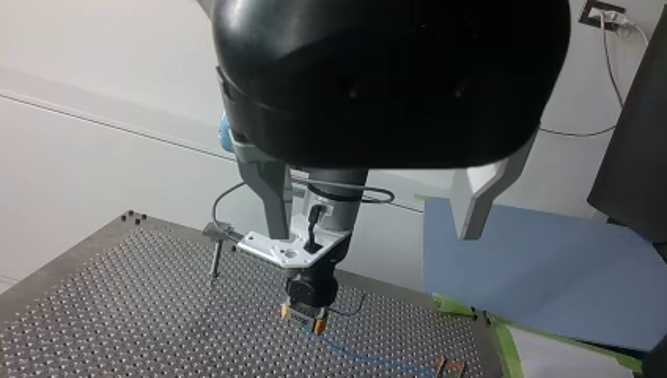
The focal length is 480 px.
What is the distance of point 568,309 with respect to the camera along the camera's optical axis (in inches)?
43.83

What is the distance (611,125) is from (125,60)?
1.61m

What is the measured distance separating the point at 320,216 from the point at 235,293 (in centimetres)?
34.4

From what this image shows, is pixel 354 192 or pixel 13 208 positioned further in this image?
pixel 13 208

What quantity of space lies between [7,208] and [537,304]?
168.1cm

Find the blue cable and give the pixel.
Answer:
(370, 358)

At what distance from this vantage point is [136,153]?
4.892 feet

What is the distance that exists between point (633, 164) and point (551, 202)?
274 mm

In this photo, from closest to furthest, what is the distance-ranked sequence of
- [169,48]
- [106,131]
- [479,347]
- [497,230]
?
[479,347] → [497,230] → [106,131] → [169,48]

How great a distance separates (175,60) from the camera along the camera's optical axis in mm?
1617

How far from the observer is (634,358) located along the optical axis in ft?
3.40

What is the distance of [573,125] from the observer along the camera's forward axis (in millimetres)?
1539

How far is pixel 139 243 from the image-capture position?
0.94m

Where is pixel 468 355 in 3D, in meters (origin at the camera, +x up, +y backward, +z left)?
(-0.276, -0.877, -0.236)

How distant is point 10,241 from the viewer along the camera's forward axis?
1675mm

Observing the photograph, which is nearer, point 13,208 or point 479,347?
point 479,347

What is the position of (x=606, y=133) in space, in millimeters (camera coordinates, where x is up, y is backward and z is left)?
(227, -1536, -856)

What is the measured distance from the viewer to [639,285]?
1198 millimetres
